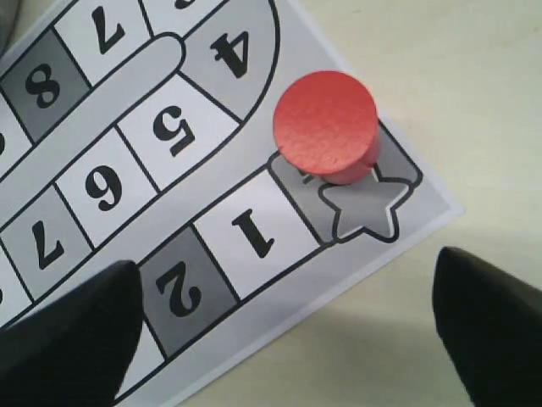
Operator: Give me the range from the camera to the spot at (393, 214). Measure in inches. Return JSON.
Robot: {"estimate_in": 7.0}
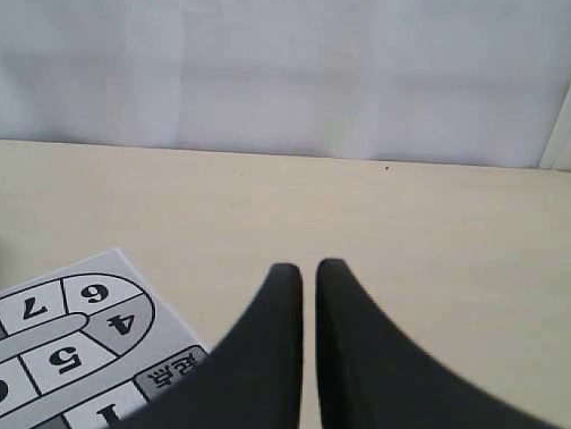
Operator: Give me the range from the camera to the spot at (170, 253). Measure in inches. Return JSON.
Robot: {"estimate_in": 20.4}
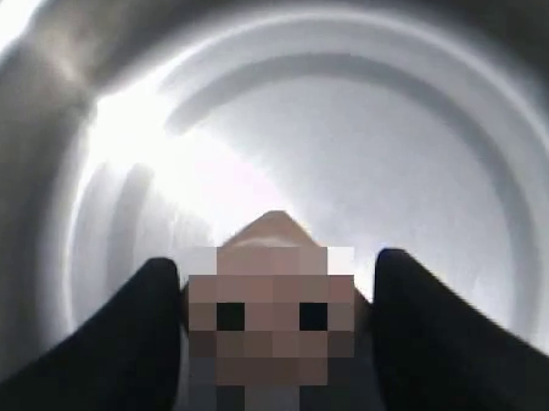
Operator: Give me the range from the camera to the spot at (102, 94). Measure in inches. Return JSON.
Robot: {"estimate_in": 6.2}
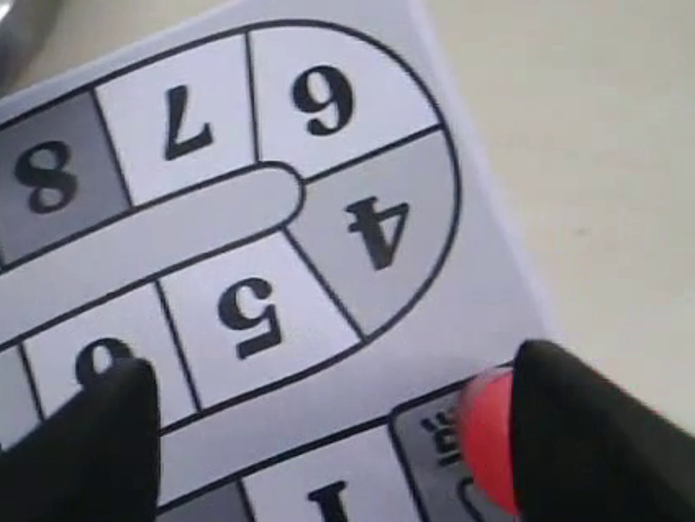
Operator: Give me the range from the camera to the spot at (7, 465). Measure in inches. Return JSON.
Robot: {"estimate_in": 3.4}
